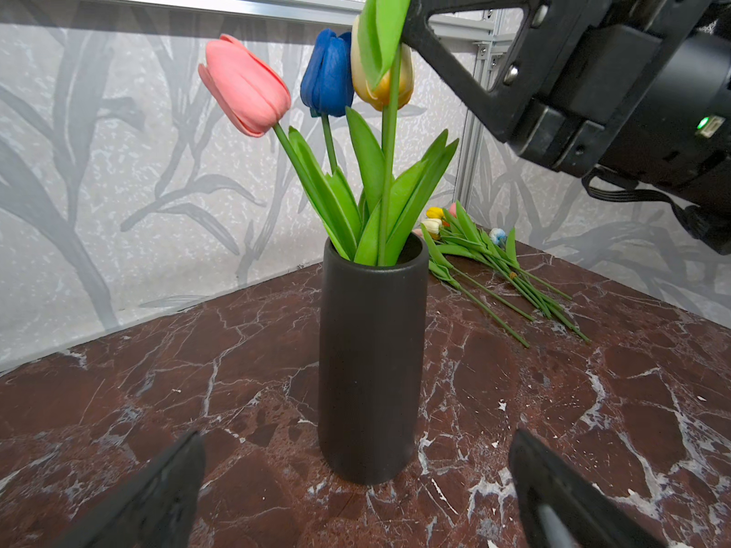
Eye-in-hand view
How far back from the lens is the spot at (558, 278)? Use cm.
59.5
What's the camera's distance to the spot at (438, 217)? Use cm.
69.8
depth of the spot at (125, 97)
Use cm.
38.2
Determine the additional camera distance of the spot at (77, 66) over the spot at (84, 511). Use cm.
8.6
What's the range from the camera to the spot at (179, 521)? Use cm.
8.1
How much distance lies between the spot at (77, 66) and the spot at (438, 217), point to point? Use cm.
62.0
